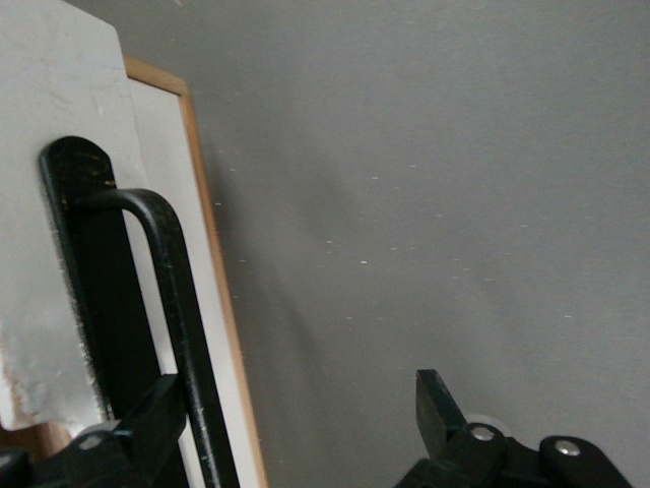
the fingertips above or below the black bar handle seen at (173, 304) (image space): below
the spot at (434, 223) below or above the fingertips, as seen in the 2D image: above
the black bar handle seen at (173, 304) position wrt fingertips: 40 mm left, 47 mm up and 32 mm back
